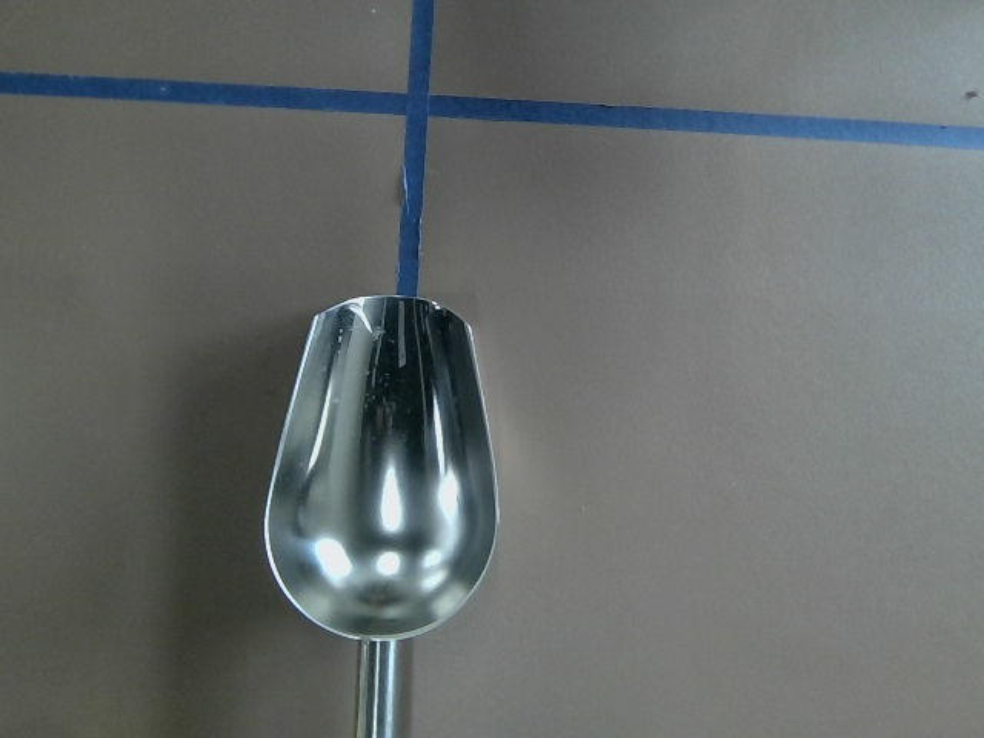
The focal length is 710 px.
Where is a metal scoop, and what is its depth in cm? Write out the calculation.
Pixel: (380, 506)
Edge pixels: (269, 494), (494, 539)
Size in pixels = sqrt((494 - 269)**2 + (539 - 494)**2) = 229 px
Actual size ~ 9.7 cm
Depth = focal length * actual size / size in pixels = 710 * 9.7 / 229 = 30.1 cm
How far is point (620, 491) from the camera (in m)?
0.338
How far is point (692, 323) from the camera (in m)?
0.334
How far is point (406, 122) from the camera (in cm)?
33.0
